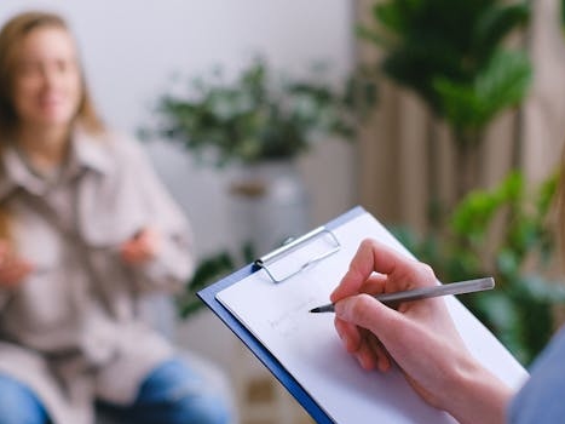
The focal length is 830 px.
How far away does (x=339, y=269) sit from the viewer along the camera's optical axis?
0.89 m

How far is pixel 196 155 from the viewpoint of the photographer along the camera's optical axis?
2.12 metres

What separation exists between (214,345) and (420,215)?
809mm

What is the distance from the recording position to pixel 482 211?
196 cm

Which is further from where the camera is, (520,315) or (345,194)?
(345,194)

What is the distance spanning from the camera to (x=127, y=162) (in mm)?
1807

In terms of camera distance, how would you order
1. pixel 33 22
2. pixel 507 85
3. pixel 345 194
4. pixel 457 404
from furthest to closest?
pixel 345 194 > pixel 507 85 > pixel 33 22 > pixel 457 404

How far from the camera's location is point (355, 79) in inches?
95.5

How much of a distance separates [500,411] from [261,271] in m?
0.26

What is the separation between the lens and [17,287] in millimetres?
1669

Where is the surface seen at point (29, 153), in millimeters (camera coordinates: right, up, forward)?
(-526, 122, 1735)

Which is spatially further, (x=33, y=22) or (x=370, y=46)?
(x=370, y=46)

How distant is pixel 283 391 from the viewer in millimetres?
2475

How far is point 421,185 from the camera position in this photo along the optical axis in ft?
8.95

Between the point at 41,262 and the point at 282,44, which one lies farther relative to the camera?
the point at 282,44

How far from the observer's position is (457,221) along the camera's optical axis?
201 centimetres

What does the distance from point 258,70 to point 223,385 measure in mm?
827

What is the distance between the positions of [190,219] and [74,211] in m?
0.80

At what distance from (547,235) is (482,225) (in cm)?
16

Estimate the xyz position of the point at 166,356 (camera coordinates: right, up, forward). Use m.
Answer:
(-0.24, -0.30, 1.73)

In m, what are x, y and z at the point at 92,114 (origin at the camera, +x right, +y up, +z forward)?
(-0.41, 0.21, 1.78)

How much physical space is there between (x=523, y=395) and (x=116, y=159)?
4.62 feet

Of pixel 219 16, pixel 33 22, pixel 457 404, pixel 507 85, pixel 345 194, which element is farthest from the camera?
pixel 345 194
